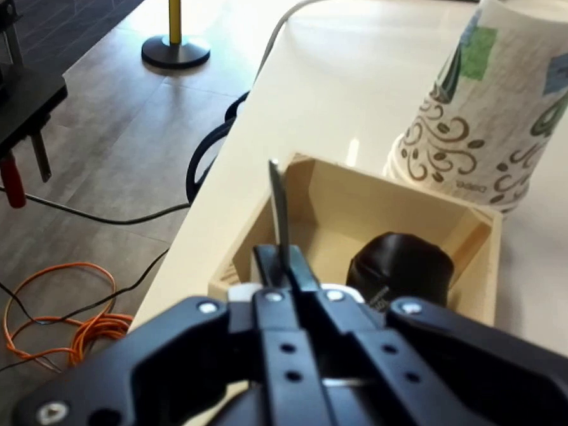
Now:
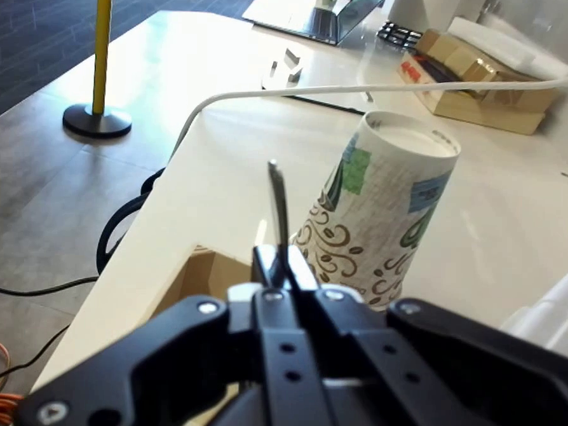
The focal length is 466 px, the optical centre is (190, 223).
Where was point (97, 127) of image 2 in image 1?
[176, 57]
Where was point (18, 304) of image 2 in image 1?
[118, 235]
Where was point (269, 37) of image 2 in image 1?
out of view
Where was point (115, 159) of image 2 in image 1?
[197, 89]
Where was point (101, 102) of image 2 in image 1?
[178, 31]
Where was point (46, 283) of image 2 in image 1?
[141, 213]
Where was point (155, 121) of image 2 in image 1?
[234, 45]
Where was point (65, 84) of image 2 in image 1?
[140, 17]
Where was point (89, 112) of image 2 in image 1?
[166, 43]
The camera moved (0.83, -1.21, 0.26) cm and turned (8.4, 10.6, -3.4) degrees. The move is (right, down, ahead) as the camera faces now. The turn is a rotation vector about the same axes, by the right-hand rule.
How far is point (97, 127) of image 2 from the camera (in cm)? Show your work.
Same point in image 1: (176, 57)
Lens distortion: small
Corrected for the turn = (176, 57) rotated by (-8.4, -10.6, 3.4) degrees = (98, 125)
Parallax in y = 125 - 127 = -2 px, too small to triangulate
Estimated depth: about 219.9 cm
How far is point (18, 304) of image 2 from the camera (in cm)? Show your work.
Same point in image 1: (118, 235)
Lens distortion: small
Corrected for the turn = (118, 235) rotated by (-8.4, -10.6, 3.4) degrees = (21, 299)
Parallax in y = 299 - 304 = -5 px, too small to triangulate
Estimated depth: about 137.4 cm
